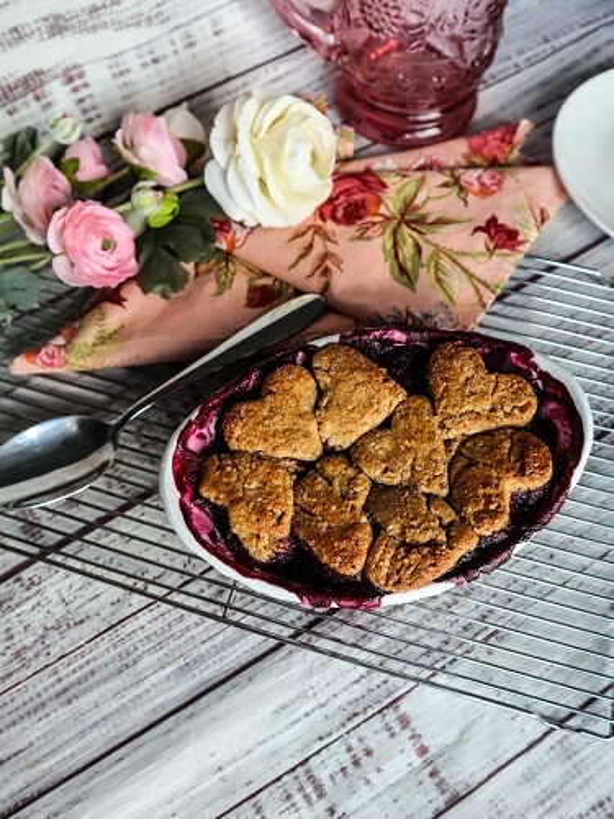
- Distance of the spoon handle near (x=234, y=349) from the lens?
Options: 1.741 m | 0.377 m | 0.810 m
- 0.810 m
- Estimate how far from the lens the floral napkin near (x=339, y=254) is.
Options: 1.541 m | 0.839 m | 0.456 m | 2.832 m
- 0.839 m
- Estimate the true distance between the spoon handle near (x=234, y=349) and the ceramic dish rim near (x=388, y=597).
Options: 0.094 m | 0.029 m | 0.169 m | 0.052 m
- 0.169 m
- Depth reading at the purple blueberry filling near (x=411, y=377)?
Options: 0.495 m | 1.198 m | 0.770 m
- 0.770 m
- What's the 3D distance the floral napkin near (x=339, y=254) to the heart-shaped biscuit near (x=334, y=515)?
Options: 0.171 m | 0.280 m | 0.104 m
- 0.171 m
- Camera distance of the spot at pixel (x=220, y=51)?
Options: 0.899 m | 0.198 m | 0.422 m
- 0.899 m
- Depth reading at the ceramic dish rim near (x=388, y=597)?
Options: 0.713 m | 0.331 m | 0.154 m | 0.071 m
- 0.713 m
- How far is the spot at pixel (x=87, y=297) from me, looking through this camera?
Options: 0.253 m | 0.469 m | 0.869 m
- 0.869 m
